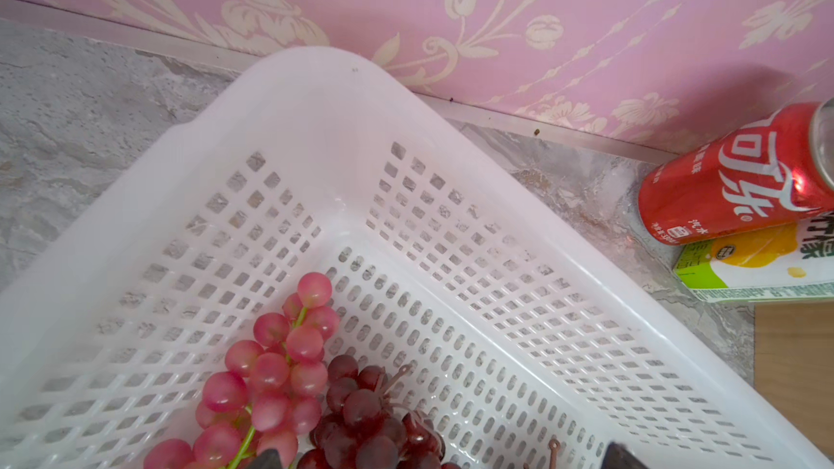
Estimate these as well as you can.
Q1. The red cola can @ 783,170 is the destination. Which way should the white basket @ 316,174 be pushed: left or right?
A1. Right

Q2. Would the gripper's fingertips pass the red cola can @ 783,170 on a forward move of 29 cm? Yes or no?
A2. Yes

